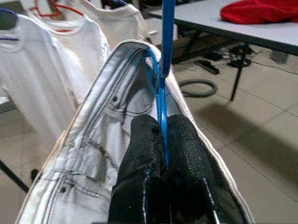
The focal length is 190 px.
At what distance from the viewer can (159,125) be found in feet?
0.278

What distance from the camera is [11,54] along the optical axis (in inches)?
22.90

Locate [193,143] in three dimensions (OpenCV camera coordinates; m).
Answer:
(0.017, 0.012, 0.069)

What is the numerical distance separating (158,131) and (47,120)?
2.577 ft

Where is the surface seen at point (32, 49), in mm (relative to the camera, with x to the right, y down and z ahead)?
(-336, -173, 541)

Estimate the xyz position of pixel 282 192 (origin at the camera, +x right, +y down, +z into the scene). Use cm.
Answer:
(59.9, 36.9, 83.9)

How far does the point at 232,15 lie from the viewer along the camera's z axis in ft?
1.788

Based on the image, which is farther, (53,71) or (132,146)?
(53,71)

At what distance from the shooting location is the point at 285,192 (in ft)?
2.747

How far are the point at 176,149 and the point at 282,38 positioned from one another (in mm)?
490

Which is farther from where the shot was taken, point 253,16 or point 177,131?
point 253,16

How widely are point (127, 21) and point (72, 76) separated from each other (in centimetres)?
24.8

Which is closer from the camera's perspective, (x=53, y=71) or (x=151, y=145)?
(x=151, y=145)

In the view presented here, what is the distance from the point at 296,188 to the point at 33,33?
1.174 m

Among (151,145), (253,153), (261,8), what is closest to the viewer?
(151,145)

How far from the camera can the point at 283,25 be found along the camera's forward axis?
1.586ft

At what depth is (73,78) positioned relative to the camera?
59.6 cm

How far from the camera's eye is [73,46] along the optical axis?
0.577 m

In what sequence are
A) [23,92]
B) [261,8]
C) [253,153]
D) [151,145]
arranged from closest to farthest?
[151,145] → [261,8] → [23,92] → [253,153]

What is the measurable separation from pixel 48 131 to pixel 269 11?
871 mm

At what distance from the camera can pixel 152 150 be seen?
0.219ft

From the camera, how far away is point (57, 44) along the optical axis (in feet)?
1.822

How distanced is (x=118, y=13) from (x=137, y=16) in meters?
0.060
